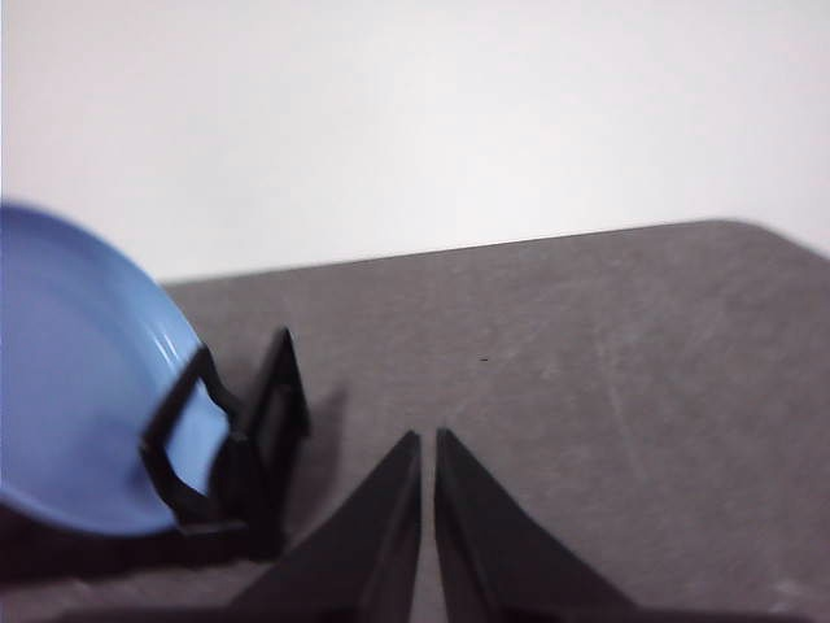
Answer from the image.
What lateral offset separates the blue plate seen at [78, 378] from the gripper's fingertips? It comes to 199 mm to the left.
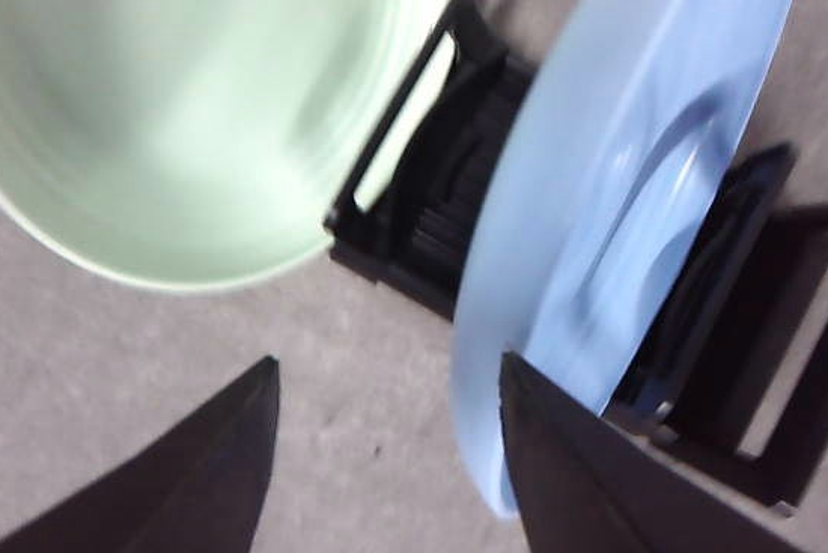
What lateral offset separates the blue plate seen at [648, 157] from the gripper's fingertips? It comes to 90 mm to the right.
